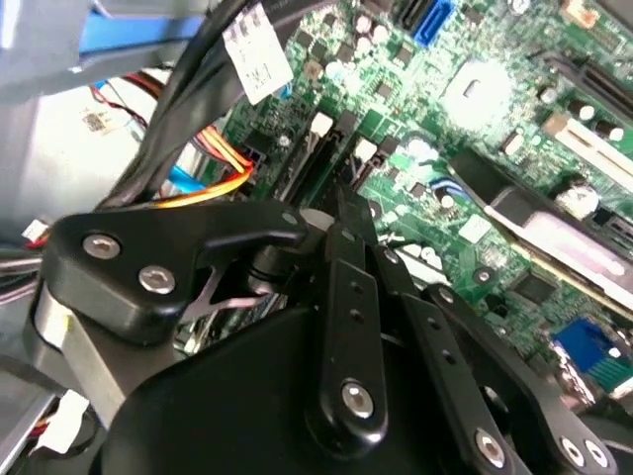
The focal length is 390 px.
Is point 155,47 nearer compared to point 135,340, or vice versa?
point 135,340

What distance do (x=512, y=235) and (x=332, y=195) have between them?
6.9cm

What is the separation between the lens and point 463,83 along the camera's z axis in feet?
0.544

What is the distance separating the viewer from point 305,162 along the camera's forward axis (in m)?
0.173

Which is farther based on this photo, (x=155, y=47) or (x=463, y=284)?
(x=463, y=284)

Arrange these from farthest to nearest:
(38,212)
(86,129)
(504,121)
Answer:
(38,212) → (86,129) → (504,121)

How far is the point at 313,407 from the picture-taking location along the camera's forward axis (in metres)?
0.063

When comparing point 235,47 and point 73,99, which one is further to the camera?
point 73,99

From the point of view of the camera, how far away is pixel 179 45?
0.120 meters

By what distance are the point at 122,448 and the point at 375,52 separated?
159 millimetres

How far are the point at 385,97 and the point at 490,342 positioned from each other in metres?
0.110

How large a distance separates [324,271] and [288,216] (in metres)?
0.028

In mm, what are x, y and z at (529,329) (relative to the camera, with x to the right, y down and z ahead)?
(128, 57, 233)

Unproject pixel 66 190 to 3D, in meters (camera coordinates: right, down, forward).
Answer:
(-0.137, -0.024, 0.214)

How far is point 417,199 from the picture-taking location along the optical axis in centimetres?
19.3

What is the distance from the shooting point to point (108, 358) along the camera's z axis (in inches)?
2.67

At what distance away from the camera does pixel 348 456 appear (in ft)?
0.200

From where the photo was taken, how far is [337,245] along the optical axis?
0.115m

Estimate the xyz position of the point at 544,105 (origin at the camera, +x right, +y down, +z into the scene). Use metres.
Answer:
(0.100, -0.056, 0.169)

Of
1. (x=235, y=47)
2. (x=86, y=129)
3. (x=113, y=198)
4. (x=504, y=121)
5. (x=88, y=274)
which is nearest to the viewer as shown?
(x=88, y=274)

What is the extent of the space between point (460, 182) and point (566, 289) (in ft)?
0.409

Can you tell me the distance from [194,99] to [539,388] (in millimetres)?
118

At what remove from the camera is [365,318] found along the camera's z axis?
0.086 m
